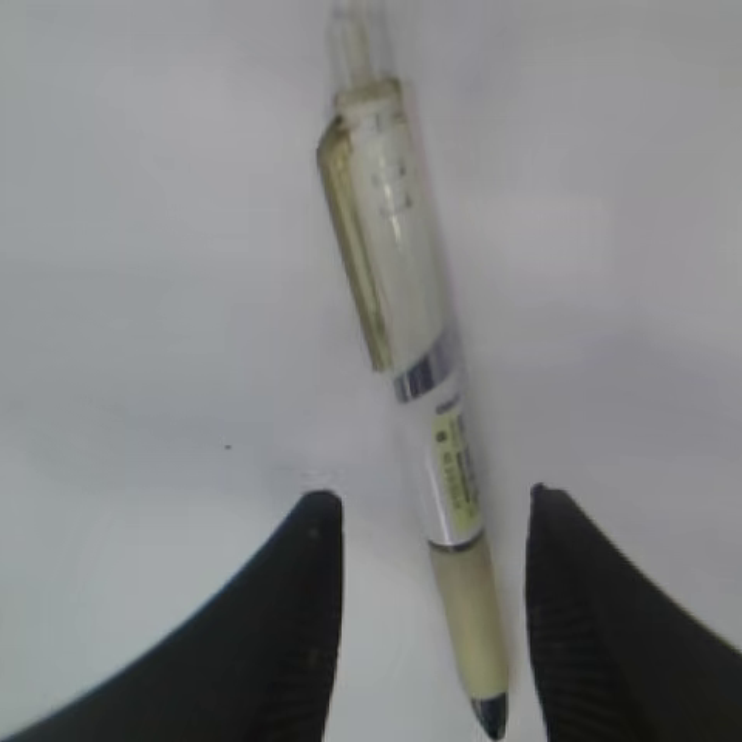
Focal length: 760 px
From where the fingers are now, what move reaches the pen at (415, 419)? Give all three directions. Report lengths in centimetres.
The move that takes the tool tip to the pen at (415, 419), in its own frame, is 0.4 cm to the left, 1.2 cm up and 2.0 cm forward.

